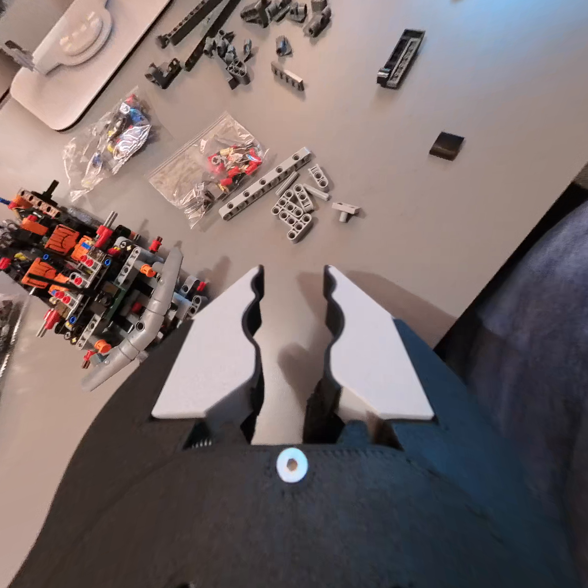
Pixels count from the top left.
In the real scene, the spot at <165, 110> and the spot at <171, 351> are separated by 28.5 centimeters, point to point.
The image puts the spot at <206, 187> at a depth of 20.6 centimeters.
Measured from the camera, the spot at <1, 448> is 21.6 centimeters away.
The image puts the spot at <541, 366> at a depth of 12.9 centimeters.
The distance separating the spot at <206, 187> and the spot at <50, 28> is roughly 40.9 centimeters.
